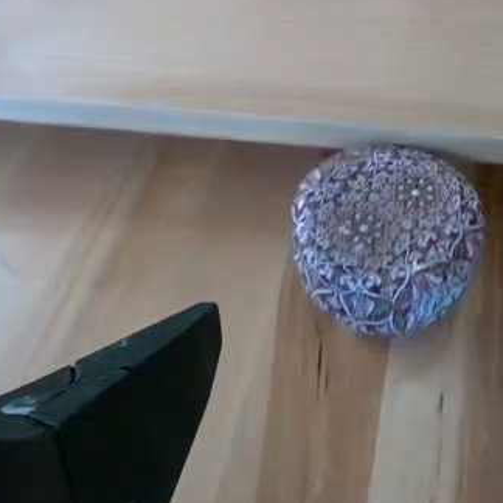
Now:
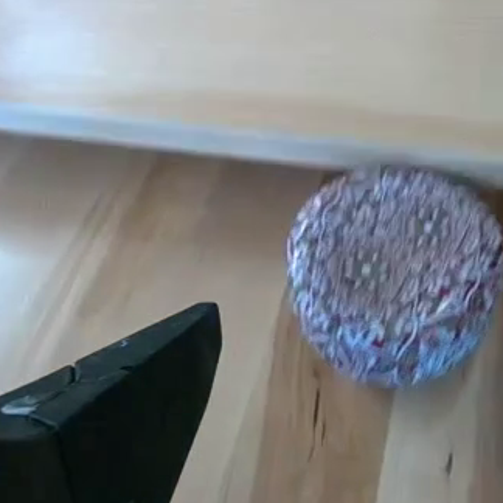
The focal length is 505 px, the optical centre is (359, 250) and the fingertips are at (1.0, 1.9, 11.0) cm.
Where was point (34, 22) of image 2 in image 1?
[40, 24]
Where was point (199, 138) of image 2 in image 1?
[198, 122]
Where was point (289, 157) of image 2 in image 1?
[285, 139]
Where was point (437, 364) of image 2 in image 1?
[428, 308]
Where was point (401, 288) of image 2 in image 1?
[395, 241]
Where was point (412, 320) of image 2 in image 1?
[405, 267]
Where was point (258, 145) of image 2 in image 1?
[255, 126]
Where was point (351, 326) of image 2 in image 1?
[352, 275]
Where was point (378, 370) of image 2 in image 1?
[375, 316]
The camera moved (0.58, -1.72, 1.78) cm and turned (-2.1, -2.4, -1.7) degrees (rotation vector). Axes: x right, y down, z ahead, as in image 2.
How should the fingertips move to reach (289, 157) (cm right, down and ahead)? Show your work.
In image 1: (285, 139)
Lens distortion: small
With the camera's turn undone = (285, 139) rotated by (2.1, 2.4, 1.7) degrees = (310, 118)
Disparity in y = 118 − 157 = -39 px
Pixels from centre = 118 − 250 = -132 px
Depth = (focal length × move down − pixels from centre × move ahead) ÷ disparity = (505 × (-1.72) − (-132) × 1.78) ÷ (-39) = (-868.6 − (-234.96)) ÷ (-39) = -633.64 ÷ (-39) = 16.2 cm
Right of the camera = (x − centre x) × depth ÷ focal length = (289 − 359) × 16.2 ÷ 505 = -2.2 cm
Down from the camera = (y − centre y) × depth ÷ focal length = (157 − 250) × 16.2 ÷ 505 = -3.0 cm
From the fingertips = (right, down, depth) − fingertips = (-2.2, -3.0, 16.2) − (1.0, 1.9, 11.0) = (-3.2, -4.9, 5.2) cm
If I closed now, would that point be between the fingertips? no
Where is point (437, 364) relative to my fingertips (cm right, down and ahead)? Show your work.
In image 1: (428, 308)
Lens distortion: small
With the camera's turn undone = (428, 308) rotated by (2.1, 2.4, 1.7) degrees = (448, 292)
Disparity in y = 292 − 364 = -72 px
Pixels from centre = 292 − 250 = 42 px
Depth = (focal length × move down − pixels from centre × move ahead) ÷ disparity = (505 × (-1.72) − 42 × 1.78) ÷ (-72) = (-868.6 − 74.76) ÷ (-72) = -943.36 ÷ (-72) = 13.1 cm
Right of the camera = (x − centre x) × depth ÷ focal length = (437 − 359) × 13.1 ÷ 505 = 2.0 cm
Down from the camera = (y − centre y) × depth ÷ focal length = (364 − 250) × 13.1 ÷ 505 = 3.0 cm
From the fingertips = (right, down, depth) − fingertips = (2.0, 3.0, 13.1) − (1.0, 1.9, 11.0) = (1.0, 1.1, 2.1) cm
If I closed now, would that point be between the fingertips? no
